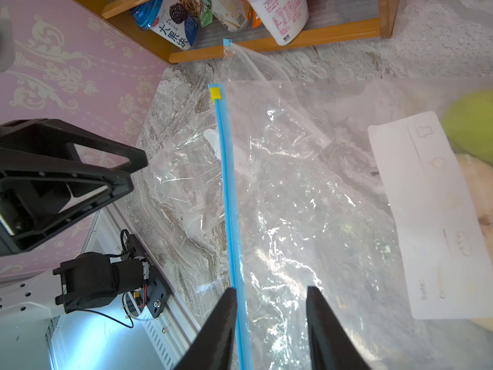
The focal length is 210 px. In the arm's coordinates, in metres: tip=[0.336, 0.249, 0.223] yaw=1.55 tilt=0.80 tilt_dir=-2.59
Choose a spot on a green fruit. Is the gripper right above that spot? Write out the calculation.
Green fruit: at (486, 134)
Going straight down, the gripper lands at: (347, 250)
Gap right in the picture ≈ 0.131 m
Gap up in the picture ≈ 0.105 m
Picture right, in the arm's axes = (cos(yaw), sin(yaw)) = (cos(1.55), sin(1.55)) = (0.021, 1.000)
Picture up, in the arm's axes = (-sin(yaw), cos(yaw)) = (-1.000, 0.021)
Move = gap right * picture right + gap up * picture up = 0.131 * (0.021, 1.000) + 0.105 * (-1.000, 0.021) = (-0.102, 0.133) m
Target = tip + move = (0.336, 0.249) + (-0.102, 0.133) = (0.234, 0.382) m
Distance to move = sqrt((-0.102)^2 + 0.133^2) = 0.168 m
Lined up (within 0.02 m)? 0.168 >= 0.02, so no
